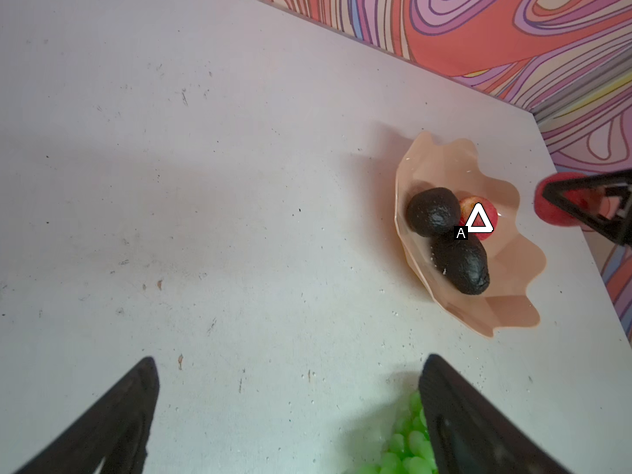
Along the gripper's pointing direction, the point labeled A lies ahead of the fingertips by 27.4 centimeters.
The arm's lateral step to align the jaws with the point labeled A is 25.7 centimeters to the right.
